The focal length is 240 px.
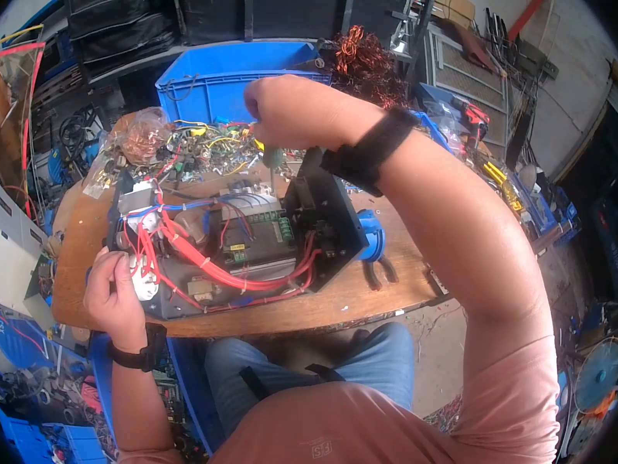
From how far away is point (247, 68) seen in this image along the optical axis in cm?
67.3

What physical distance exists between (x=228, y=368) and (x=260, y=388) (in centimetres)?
10.0

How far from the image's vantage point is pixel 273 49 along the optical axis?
69.0 centimetres

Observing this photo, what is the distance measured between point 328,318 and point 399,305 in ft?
0.504

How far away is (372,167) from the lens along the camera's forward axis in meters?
0.158

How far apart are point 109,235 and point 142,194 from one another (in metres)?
0.085

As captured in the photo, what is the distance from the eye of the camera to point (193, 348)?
0.796 m

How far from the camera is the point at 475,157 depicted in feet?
2.351

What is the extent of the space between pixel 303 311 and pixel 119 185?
1.236 feet

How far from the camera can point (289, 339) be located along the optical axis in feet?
3.482

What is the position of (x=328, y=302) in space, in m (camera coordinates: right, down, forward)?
(0.036, 0.132, 0.433)

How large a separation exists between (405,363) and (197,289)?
535 millimetres

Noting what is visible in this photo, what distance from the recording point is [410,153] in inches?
5.59

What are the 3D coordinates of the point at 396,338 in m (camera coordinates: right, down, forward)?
(0.251, 0.299, 0.594)

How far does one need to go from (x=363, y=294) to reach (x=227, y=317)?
10.34 inches

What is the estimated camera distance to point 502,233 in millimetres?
124

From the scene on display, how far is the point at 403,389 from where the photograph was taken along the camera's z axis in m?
0.468

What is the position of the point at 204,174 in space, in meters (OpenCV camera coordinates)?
(-0.260, -0.143, 0.541)
